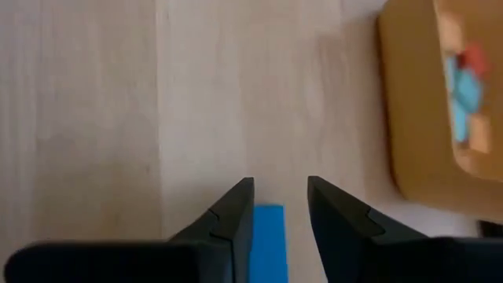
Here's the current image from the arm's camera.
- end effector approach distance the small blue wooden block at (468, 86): 0.12 m
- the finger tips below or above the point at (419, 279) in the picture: above
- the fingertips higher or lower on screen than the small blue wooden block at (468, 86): lower
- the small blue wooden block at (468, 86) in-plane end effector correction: 0.17 m to the right / 0.03 m up
